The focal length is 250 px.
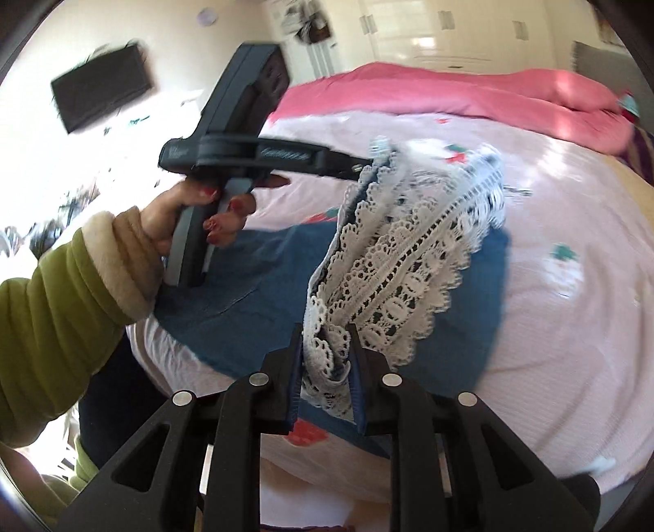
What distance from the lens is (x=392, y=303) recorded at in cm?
12.9

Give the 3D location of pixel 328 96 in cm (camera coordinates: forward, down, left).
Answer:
(71.7, -59.7, -1.3)

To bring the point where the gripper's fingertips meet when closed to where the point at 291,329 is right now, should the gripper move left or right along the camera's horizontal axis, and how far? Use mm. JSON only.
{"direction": "left", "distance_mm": 28}

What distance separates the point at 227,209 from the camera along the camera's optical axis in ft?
0.558

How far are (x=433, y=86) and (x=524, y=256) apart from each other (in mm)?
621

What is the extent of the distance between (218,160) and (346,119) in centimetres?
65.6

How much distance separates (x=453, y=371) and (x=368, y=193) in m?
0.129

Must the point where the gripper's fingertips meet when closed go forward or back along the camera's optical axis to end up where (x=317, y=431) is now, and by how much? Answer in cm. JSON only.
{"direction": "forward", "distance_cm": 2.8}

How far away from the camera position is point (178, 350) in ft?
0.794

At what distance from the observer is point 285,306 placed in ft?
0.709

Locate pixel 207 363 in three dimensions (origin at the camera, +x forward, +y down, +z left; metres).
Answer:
(0.203, 0.086, 0.109)

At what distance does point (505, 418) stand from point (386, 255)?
0.461ft

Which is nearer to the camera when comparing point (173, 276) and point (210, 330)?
point (173, 276)

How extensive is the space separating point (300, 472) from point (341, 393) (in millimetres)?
114

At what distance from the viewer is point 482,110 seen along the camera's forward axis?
18.98 inches

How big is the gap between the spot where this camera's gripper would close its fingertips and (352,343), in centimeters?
2.8

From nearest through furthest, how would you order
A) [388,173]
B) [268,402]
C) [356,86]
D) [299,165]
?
[268,402] < [299,165] < [388,173] < [356,86]

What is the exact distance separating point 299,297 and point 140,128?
1737 millimetres

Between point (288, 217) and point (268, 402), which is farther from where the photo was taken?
point (288, 217)

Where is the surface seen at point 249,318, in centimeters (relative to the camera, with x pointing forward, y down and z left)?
(21.9, 4.4, 6.8)

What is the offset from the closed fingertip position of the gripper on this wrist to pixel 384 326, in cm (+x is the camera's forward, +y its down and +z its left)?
(0.0, -0.6, -3.1)

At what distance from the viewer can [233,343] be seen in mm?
205

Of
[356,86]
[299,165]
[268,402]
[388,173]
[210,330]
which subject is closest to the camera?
[268,402]

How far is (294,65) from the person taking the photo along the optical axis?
2.591 meters

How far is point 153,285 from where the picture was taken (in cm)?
18.6

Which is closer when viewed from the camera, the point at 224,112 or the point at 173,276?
the point at 224,112

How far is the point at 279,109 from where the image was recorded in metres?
0.823
